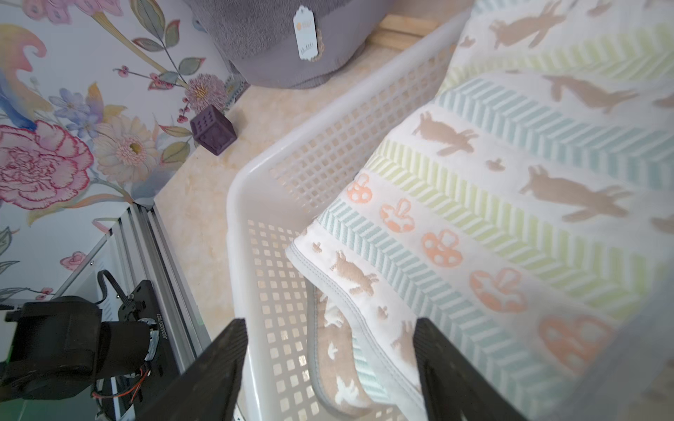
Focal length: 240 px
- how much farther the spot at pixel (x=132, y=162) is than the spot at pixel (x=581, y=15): 0.35 m
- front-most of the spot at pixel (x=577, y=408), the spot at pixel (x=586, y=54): the spot at pixel (x=577, y=408)
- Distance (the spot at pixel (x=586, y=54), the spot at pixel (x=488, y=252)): 0.14 m
